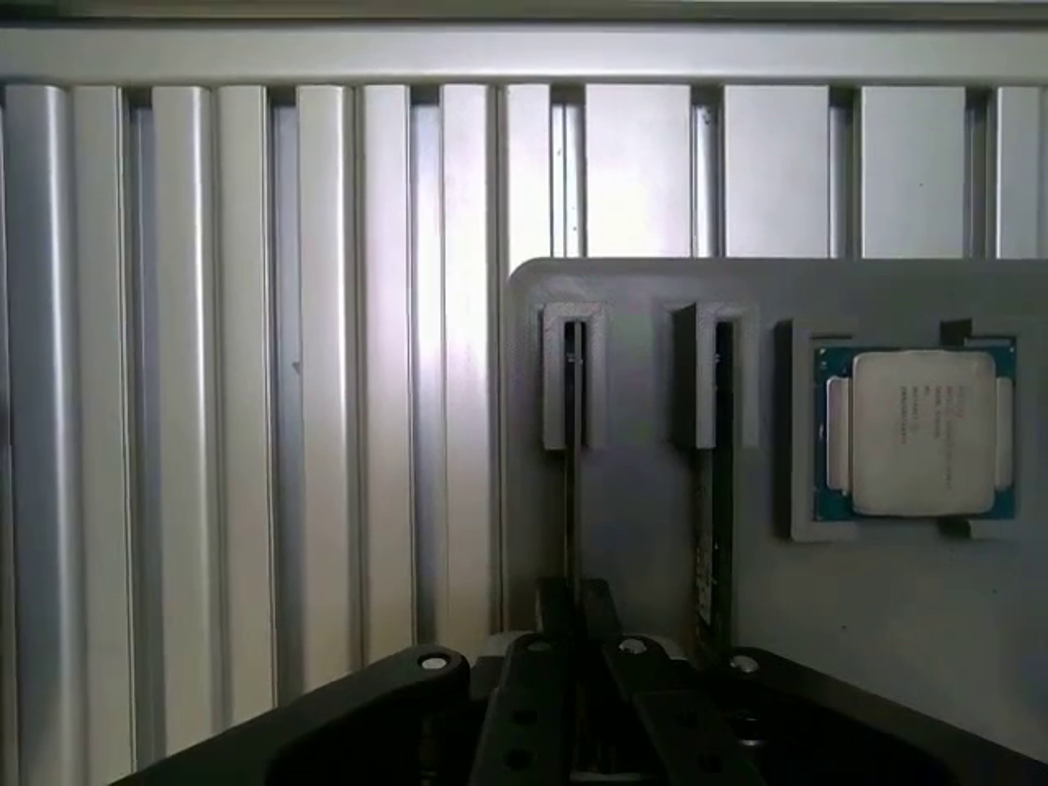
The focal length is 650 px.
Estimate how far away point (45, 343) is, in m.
0.18
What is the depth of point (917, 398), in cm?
16.2
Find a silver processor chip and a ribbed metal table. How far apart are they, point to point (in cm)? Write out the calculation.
Silver processor chip: pixel (917, 431), depth ≈ 16.2 cm
Ribbed metal table: pixel (248, 410), depth ≈ 18.1 cm
Gap across the image ≈ 17.8 cm
Depth gap = 18.1 - 16.2 = 1.9 cm
Total distance = √(gap across the image² + depth gap²) = √(17.8² + 1.9²) = 17.9 cm
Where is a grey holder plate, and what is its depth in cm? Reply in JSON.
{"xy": [637, 524], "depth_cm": 17.5}
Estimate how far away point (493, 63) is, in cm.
18.0
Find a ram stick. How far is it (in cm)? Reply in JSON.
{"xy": [572, 475], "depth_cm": 16.2}
